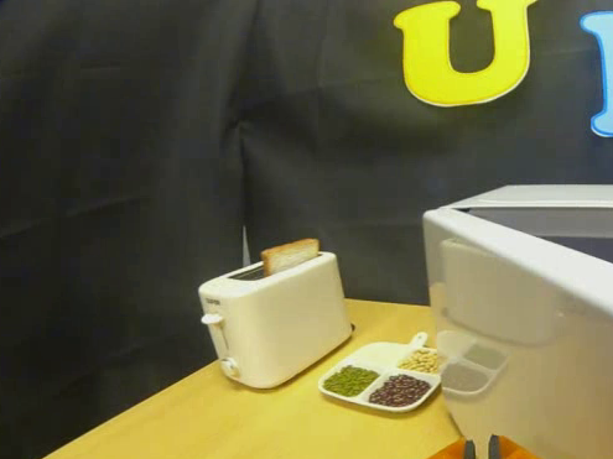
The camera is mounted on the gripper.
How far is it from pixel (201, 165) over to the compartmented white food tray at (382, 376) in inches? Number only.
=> 27.8
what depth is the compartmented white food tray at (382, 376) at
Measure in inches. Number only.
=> 18.5
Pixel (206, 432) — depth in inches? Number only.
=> 17.3
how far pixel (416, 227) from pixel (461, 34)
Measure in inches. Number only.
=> 18.6
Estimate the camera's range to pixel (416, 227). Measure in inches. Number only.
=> 31.2
